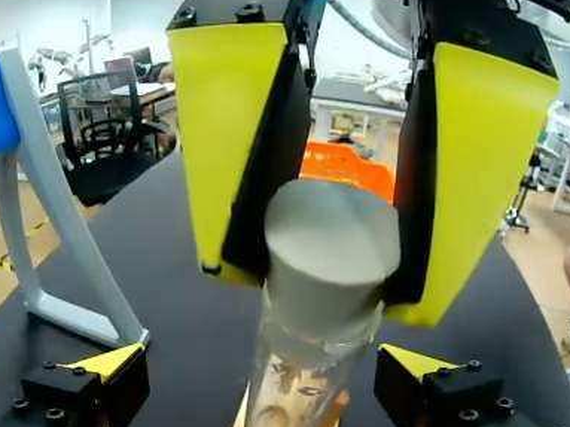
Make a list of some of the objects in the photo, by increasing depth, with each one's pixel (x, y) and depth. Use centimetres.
1. orange plastic basket: [323, 161]; 51.4 cm
2. black office chair: [82, 101]; 132.5 cm
3. black office chair: [110, 152]; 157.2 cm

